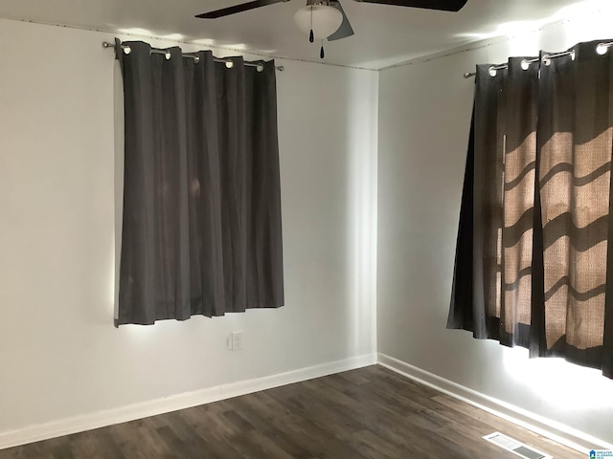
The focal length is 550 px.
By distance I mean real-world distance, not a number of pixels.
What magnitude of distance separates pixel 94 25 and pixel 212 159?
971mm

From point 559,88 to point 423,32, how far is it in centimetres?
83

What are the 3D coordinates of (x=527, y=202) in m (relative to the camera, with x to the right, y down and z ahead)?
(1.21, -0.15, 3.01)

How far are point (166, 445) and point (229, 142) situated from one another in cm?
180

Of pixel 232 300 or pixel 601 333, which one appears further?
pixel 232 300

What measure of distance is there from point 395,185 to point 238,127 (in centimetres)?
129

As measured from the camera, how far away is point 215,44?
346 cm

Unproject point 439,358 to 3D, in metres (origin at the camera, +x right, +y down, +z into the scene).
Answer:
(0.91, 0.89, 3.78)

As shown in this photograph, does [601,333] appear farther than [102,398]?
No

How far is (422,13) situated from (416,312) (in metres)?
2.06

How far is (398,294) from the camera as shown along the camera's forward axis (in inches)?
161

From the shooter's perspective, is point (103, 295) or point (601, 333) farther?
point (103, 295)

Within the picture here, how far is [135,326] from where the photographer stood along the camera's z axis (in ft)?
10.9

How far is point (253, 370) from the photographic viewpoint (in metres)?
3.78

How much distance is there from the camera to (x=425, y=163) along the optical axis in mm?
3807

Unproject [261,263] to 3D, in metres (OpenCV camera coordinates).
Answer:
(-0.29, 0.22, 3.63)

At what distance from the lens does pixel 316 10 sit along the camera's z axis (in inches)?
72.6

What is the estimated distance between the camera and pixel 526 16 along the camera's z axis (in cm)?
285

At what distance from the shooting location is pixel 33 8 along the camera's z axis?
8.93 feet

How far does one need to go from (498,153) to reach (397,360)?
178 cm

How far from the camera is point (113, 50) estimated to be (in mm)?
3154
